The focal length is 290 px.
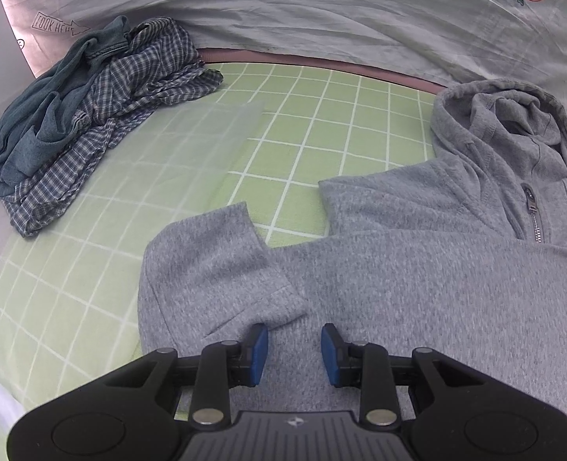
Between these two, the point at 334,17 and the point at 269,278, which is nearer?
the point at 269,278

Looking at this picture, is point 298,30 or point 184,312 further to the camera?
point 298,30

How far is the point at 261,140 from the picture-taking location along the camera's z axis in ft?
0.861

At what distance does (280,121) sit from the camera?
0.280 m

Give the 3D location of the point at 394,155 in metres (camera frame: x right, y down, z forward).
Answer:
(0.100, -0.070, 0.249)

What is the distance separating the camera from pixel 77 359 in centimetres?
15.3

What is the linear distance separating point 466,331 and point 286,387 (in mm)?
104

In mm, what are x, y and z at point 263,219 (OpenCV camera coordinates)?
(-14, -8, 211)

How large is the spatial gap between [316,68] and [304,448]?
39.8 centimetres

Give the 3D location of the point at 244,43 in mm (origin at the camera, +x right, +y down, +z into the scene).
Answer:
(-57, -269, 358)

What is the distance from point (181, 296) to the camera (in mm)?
156

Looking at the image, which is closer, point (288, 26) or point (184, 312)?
point (184, 312)

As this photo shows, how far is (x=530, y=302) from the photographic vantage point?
142 mm

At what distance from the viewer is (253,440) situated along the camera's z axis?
49 mm

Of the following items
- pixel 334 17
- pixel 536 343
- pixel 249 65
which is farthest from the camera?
pixel 249 65

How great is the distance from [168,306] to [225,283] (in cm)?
3.5

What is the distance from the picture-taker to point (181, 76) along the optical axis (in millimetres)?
329

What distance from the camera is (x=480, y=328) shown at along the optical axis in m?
0.134

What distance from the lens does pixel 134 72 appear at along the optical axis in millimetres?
295

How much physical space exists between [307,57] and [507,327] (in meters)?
0.381

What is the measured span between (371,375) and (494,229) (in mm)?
178

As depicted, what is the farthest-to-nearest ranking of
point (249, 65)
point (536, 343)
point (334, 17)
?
point (249, 65) → point (334, 17) → point (536, 343)

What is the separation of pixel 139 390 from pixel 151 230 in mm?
165
